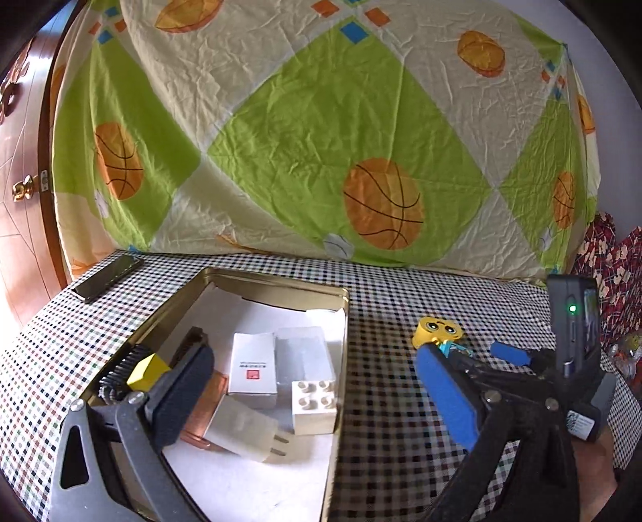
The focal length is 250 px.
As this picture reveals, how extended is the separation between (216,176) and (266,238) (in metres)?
0.148

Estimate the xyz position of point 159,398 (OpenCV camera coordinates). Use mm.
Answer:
(-53, 42, 64)

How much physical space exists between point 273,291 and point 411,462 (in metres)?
0.255

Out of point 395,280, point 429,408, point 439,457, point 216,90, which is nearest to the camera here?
point 439,457

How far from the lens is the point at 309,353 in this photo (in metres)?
0.231

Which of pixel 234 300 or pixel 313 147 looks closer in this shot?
pixel 234 300

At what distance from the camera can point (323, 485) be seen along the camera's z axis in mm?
129

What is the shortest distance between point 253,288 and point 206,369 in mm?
229

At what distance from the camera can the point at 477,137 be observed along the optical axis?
32.9 centimetres

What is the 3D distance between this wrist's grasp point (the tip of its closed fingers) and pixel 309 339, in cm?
12.3

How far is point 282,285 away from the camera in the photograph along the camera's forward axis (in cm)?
31.2

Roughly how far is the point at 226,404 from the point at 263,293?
0.603 feet

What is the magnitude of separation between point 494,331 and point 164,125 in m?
0.666

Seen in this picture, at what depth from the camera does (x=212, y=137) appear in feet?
1.090

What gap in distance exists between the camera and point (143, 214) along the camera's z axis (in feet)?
1.232

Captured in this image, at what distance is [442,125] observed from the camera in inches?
12.75

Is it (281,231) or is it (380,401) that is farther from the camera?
(281,231)

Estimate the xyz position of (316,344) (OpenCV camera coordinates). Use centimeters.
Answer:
(0.3, 7.2, 24.3)

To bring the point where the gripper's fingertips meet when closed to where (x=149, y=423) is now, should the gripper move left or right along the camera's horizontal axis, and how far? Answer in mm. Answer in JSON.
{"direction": "left", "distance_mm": 52}

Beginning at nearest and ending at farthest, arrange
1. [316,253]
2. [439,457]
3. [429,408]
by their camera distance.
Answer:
[439,457] → [429,408] → [316,253]

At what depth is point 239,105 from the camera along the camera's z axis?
0.996 ft

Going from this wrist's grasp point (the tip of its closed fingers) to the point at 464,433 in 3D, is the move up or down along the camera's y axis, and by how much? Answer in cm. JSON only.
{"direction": "down", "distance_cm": 1.8}

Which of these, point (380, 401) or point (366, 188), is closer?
point (380, 401)

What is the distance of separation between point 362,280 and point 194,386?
36.2cm

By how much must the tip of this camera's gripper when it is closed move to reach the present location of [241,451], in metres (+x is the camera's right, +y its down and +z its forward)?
(-0.051, 0.090, 0.004)

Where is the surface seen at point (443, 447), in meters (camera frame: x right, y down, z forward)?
(0.118, 0.157, 0.159)

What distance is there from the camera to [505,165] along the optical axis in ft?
1.144
